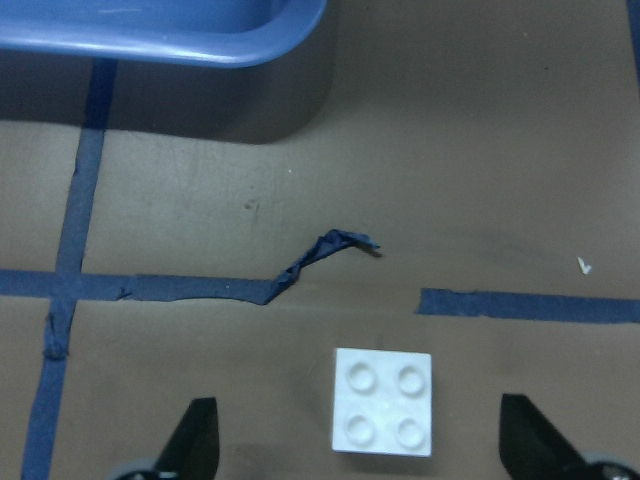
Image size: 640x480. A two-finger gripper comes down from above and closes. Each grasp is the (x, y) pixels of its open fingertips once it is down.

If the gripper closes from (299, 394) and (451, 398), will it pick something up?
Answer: Yes

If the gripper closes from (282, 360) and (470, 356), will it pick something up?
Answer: Yes

